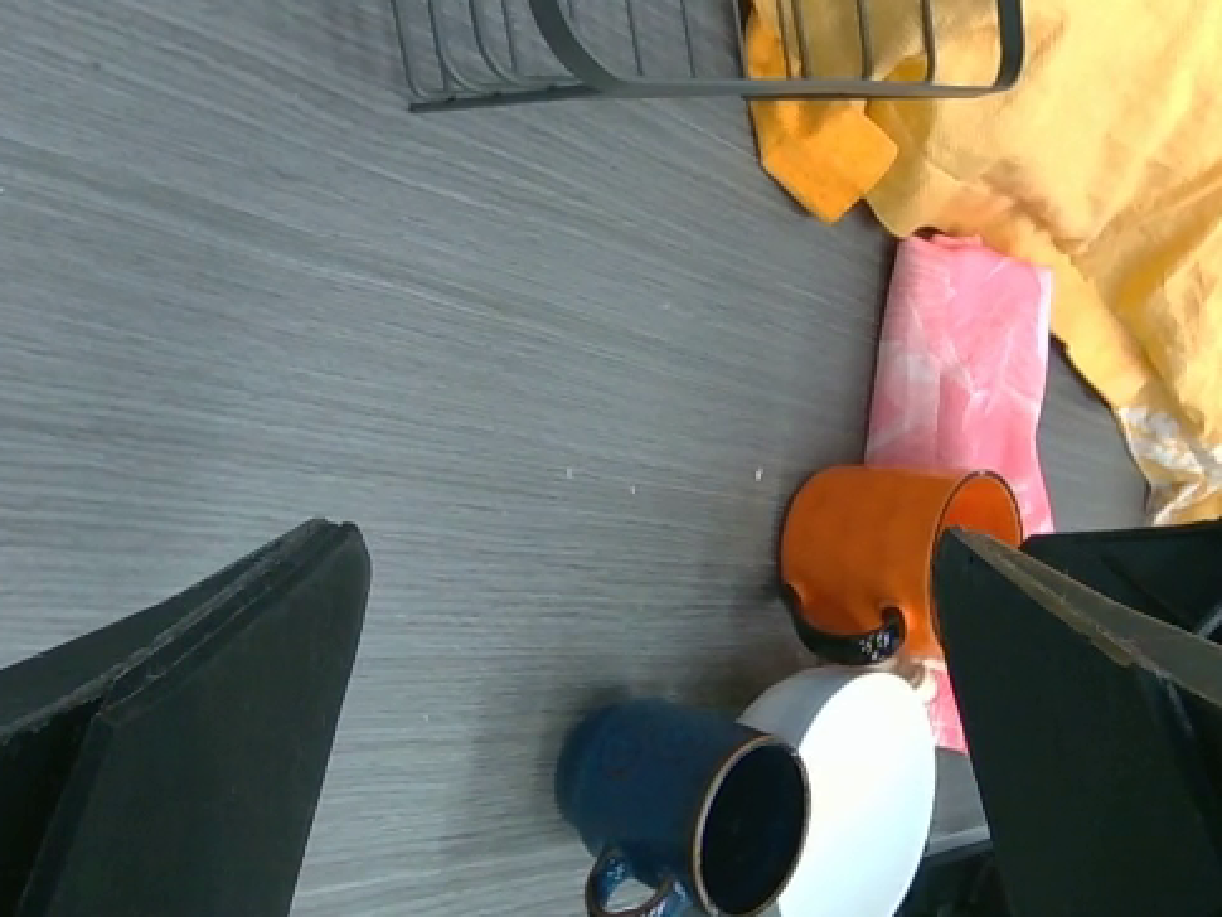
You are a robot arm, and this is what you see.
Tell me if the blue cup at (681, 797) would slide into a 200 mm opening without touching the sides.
yes
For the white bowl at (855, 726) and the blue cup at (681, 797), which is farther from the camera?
white bowl
